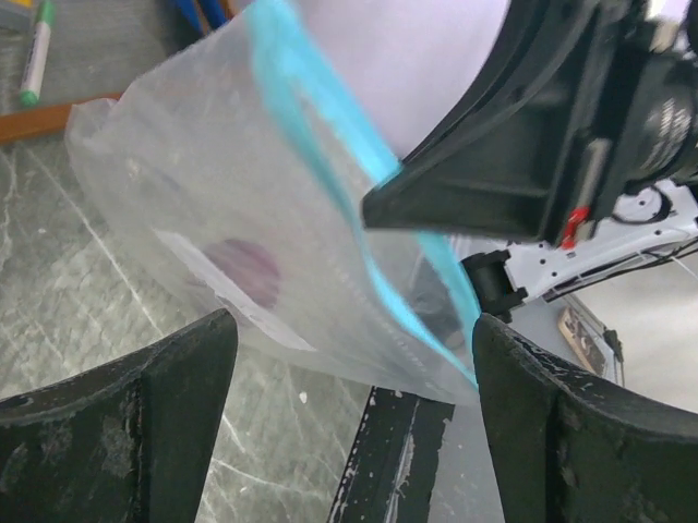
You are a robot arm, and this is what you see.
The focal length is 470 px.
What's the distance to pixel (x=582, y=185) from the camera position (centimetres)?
Its depth is about 18.5 centimetres.
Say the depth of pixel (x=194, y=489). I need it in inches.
About 4.6 inches.
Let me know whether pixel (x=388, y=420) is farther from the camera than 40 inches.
No.
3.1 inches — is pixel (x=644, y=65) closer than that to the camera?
No.
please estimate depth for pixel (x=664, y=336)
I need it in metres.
Looks like 1.068 metres.
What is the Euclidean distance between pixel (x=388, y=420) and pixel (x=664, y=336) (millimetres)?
Roughly 889 millimetres in a straight line.
